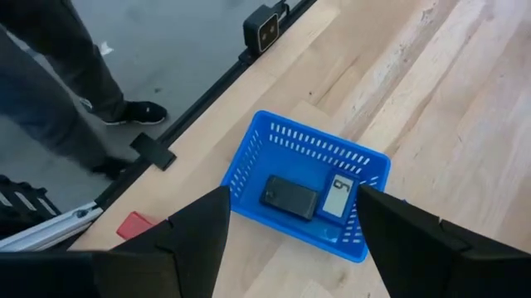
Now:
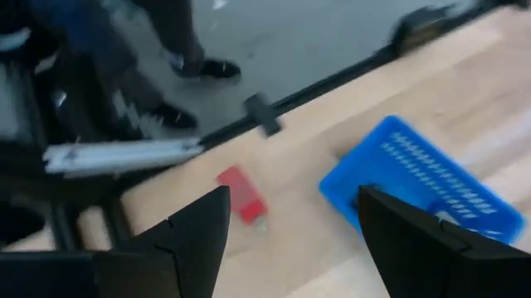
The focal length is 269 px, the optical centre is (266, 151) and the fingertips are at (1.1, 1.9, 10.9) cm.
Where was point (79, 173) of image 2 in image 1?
out of view
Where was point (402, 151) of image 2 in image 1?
[285, 137]
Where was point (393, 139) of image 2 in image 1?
[274, 130]
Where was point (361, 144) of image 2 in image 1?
[241, 146]
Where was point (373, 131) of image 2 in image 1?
[248, 130]
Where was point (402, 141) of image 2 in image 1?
[280, 129]
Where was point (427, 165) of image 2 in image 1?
[307, 143]
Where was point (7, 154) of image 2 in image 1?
out of view
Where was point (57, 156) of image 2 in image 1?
out of view
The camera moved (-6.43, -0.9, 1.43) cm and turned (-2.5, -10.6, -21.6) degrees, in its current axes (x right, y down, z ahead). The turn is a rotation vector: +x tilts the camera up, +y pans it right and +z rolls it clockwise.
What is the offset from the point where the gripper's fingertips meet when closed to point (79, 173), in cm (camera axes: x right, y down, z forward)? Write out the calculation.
In image 1: out of view, so can't triangulate
Depth by eye ≈ 24.4 cm
Right of the camera ≈ -17.2 cm
Down from the camera ≈ 2.0 cm
From the fingertips = (right, down, depth) − fingertips = (-17.2, 2.0, 24.4) − (1.1, 1.9, 10.9) = (-18.3, 0.1, 13.5) cm
Between the fingers? no
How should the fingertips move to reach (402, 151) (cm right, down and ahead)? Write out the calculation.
In image 1: (285, 137)
Lens distortion: small
Without the rotation = (285, 137) rotated by (2.5, 10.6, 21.6) degrees = (341, 143)
Parallax in x = 341 − 402 = -61 px
Pixels from centre = 341 − 266 = 75 px
Depth = (focal length × move right − pixels from centre × move ahead) ÷ parallax = (269 × (-6.43) − 75 × 1.43) ÷ (-61) = (-1729.67 − 107.25) ÷ (-61) = -1836.92 ÷ (-61) = 30.1 cm
Right of the camera = (x − centre x) × depth ÷ focal length = (402 − 266) × 30.1 ÷ 269 = 15.2 cm
Down from the camera = (y − centre y) × depth ÷ focal length = (151 − 151) × 30.1 ÷ 269 = 0.0 cm
From the fingertips = (right, down, depth) − fingertips = (15.2, 0.0, 30.1) − (1.1, 1.9, 10.9) = (14.1, -1.9, 19.2) cm
Between the fingers? no
